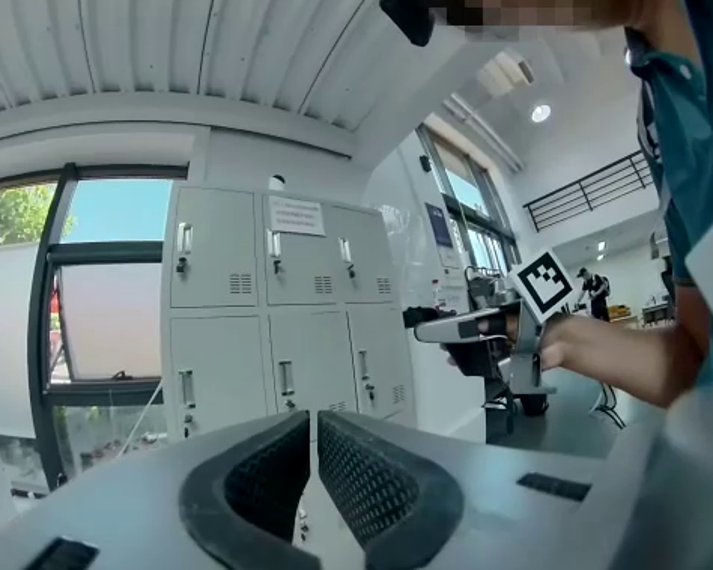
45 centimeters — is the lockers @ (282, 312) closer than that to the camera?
No
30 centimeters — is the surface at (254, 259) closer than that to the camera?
No
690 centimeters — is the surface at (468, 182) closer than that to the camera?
Yes
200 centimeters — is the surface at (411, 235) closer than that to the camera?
Yes
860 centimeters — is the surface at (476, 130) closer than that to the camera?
Yes
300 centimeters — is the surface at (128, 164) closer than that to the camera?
Yes
